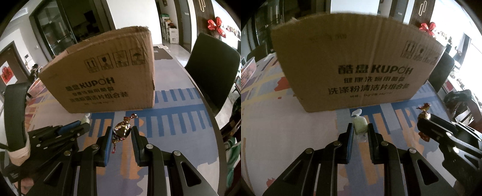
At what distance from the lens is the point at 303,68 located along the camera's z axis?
0.079m

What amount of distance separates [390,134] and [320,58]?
155 mm

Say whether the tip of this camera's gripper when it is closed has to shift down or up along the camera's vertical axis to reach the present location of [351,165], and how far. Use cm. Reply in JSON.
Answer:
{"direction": "down", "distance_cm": 5.9}

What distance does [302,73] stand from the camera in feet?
0.275

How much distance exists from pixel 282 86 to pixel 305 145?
182mm

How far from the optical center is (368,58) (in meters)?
0.089

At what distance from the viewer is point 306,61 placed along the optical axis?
0.241ft

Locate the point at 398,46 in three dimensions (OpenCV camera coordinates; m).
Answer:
(0.041, -0.060, 0.080)

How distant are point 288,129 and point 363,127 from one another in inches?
5.49

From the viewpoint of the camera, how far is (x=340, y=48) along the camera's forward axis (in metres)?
0.073

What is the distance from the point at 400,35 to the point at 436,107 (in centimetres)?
23.8

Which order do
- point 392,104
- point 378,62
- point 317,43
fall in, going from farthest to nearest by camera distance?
point 392,104 > point 378,62 > point 317,43

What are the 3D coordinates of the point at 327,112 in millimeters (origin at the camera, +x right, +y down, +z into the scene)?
(-61, 19, 161)

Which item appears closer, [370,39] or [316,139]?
[370,39]

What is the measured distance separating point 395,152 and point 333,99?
0.110 metres

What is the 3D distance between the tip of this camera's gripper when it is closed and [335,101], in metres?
0.055

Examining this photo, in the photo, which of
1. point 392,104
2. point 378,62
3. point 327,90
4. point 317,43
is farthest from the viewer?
point 392,104

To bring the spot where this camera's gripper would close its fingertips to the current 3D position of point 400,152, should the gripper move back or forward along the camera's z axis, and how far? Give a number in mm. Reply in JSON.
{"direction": "back", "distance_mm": 61}

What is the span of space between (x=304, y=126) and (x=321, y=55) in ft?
0.413

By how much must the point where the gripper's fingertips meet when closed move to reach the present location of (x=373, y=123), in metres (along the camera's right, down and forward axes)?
(0.024, 0.002, 0.031)

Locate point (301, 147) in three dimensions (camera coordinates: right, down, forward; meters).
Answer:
(-0.097, 0.074, 0.118)

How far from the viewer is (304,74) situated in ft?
0.279

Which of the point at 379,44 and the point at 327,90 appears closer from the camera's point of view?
the point at 379,44

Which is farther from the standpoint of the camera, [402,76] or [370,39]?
[402,76]

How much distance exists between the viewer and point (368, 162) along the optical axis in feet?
0.397

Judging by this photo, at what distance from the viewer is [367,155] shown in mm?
128

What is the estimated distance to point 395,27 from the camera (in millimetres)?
60
